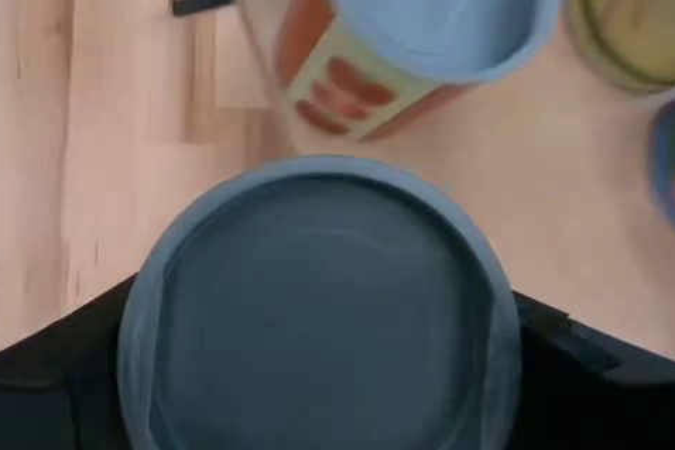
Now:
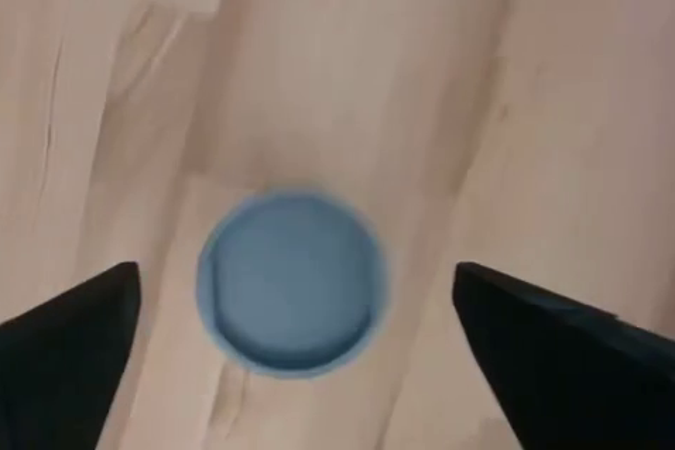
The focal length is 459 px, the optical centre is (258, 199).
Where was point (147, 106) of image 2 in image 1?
out of view
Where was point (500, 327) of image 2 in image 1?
on the gripper
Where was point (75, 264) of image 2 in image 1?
out of view
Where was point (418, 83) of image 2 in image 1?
[1, 280]
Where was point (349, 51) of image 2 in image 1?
out of view
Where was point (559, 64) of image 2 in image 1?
[111, 239]
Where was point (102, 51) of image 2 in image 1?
out of view
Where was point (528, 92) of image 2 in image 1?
[93, 265]
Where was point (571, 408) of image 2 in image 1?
on the gripper
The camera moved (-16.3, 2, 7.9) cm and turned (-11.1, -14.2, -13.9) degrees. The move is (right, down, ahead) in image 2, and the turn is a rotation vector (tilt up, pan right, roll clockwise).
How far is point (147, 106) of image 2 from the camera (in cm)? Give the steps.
Same point in image 1: out of view, so can't triangulate
Depth ≈ 23.6 cm
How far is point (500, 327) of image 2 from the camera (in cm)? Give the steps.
Same point in image 1: it moves with the camera, so can't triangulate
Depth ≈ 8.9 cm
